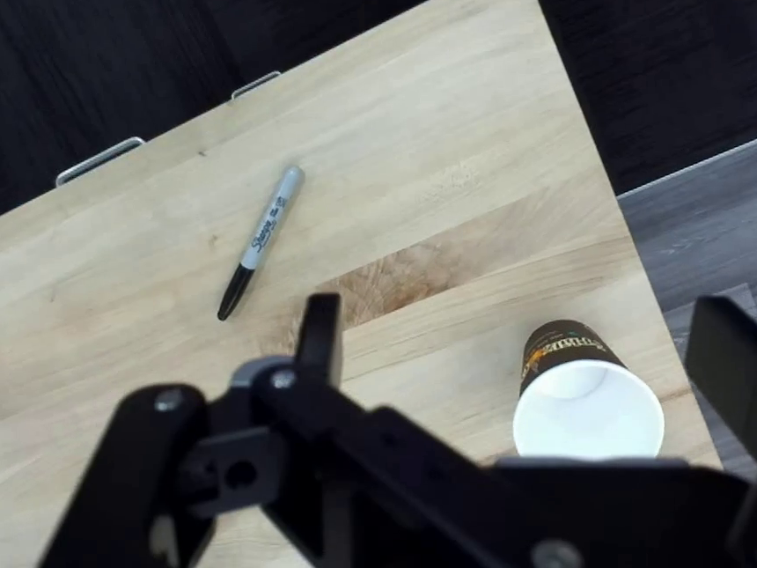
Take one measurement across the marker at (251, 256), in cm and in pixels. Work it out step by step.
True size ≈ 13.4 cm
Endpoints: (220, 319), (297, 167)
Apparent size = sqrt((297 - 220)^2 + (319 - 167)^2) = 170 px
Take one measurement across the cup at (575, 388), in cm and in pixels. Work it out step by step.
True size ≈ 7.6 cm
Endpoints: (520, 386), (654, 393)
Apparent size = sqrt((654 - 520)^2 + (393 - 386)^2) = 134 px
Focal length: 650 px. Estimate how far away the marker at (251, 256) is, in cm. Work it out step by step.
Distance = focal length * true size / apparent size = 650 * 13.4 / 170 = 51.2 cm
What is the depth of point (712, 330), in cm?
15.0
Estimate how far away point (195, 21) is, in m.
1.309
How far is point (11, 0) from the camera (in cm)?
134.2
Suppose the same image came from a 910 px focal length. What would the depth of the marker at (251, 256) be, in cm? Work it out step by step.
Distance = focal length * true size / apparent size = 910 * 13.4 / 170 = 71.7 cm
